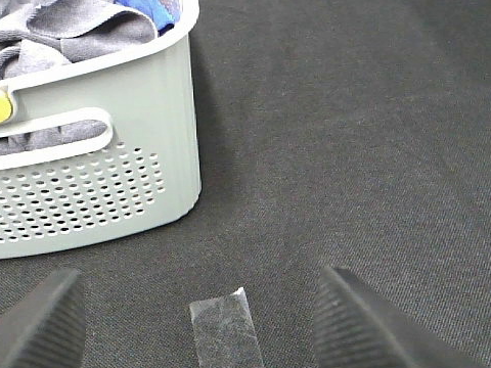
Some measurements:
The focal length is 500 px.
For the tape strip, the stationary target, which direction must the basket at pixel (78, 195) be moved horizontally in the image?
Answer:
right
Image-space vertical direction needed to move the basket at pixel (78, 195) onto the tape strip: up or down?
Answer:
down
